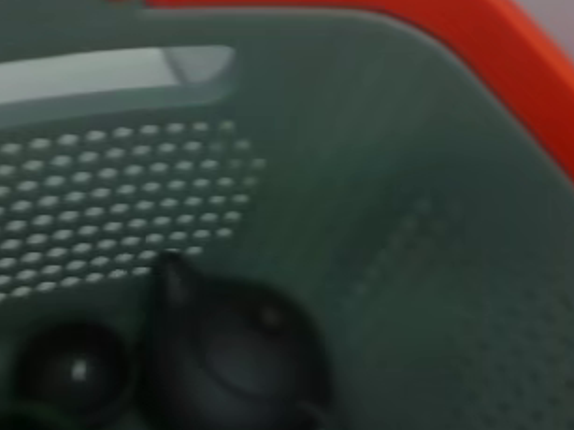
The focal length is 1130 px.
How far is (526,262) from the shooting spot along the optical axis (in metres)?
0.408

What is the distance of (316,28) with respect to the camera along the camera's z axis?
1.311 feet

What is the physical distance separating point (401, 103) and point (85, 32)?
13.6cm

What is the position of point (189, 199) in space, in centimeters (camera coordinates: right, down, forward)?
(-3.8, -0.6, 43.8)

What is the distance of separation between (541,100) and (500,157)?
26mm

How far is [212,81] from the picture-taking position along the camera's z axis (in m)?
0.405

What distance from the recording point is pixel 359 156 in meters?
0.448

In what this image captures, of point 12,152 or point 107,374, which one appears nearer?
point 12,152

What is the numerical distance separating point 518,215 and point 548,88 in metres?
0.046

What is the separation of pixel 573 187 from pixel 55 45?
0.580 ft

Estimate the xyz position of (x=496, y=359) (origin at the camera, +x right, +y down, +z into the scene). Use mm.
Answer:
(77, 54, 427)

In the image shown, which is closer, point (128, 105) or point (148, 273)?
point (128, 105)

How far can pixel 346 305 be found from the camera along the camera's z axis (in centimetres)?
48.9

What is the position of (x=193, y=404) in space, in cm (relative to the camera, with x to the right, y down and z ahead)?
(-3.6, 7.3, 43.4)

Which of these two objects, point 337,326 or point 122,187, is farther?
point 337,326

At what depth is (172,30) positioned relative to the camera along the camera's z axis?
0.364 metres

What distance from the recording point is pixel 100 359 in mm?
438

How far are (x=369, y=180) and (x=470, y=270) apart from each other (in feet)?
0.182

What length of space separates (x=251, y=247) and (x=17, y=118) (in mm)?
149

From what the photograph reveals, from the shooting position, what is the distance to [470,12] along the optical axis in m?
0.409

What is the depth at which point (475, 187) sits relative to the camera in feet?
1.379
